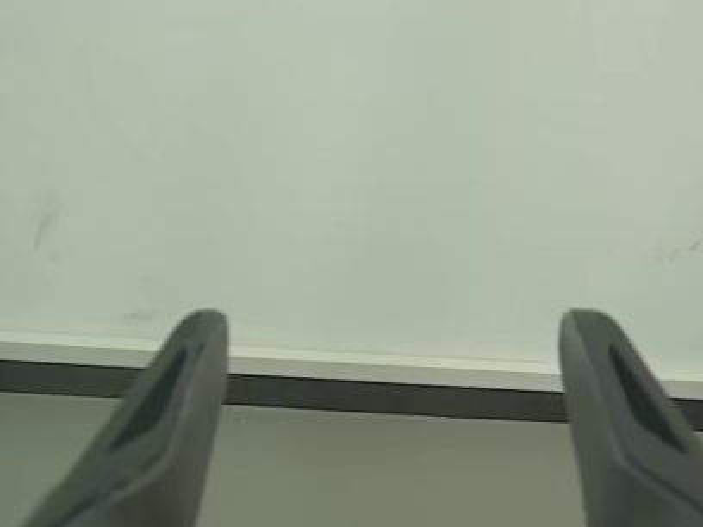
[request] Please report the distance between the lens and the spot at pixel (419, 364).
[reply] 0.80 m
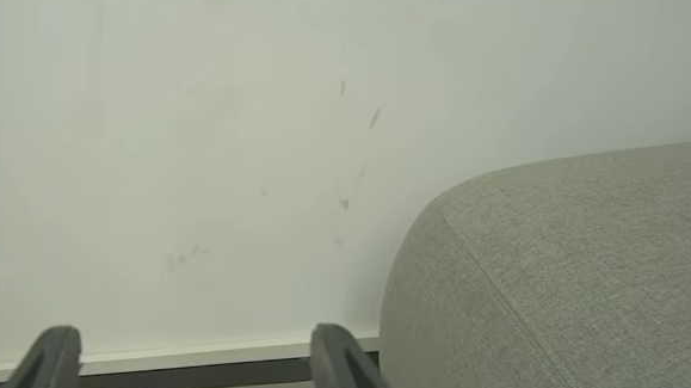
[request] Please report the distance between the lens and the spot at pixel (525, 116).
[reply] 0.68 m
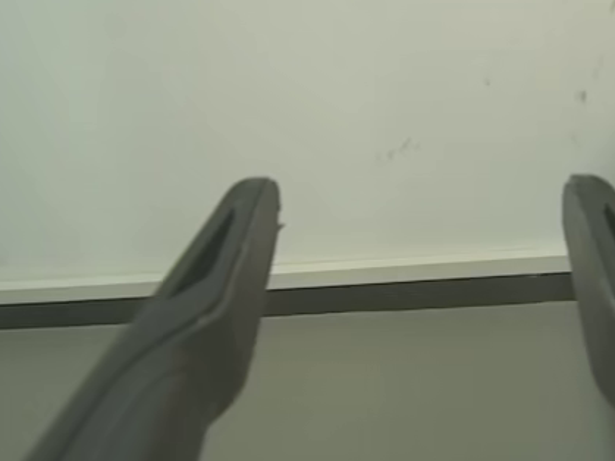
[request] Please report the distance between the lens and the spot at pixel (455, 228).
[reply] 0.76 m
